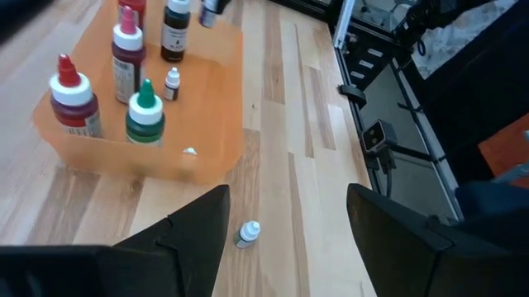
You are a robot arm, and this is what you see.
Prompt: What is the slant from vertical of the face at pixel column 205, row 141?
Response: 89 degrees

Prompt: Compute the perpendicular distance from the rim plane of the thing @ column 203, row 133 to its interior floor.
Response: 6.4cm

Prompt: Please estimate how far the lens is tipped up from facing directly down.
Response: 42 degrees

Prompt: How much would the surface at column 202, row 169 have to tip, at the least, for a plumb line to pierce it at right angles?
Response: 85 degrees

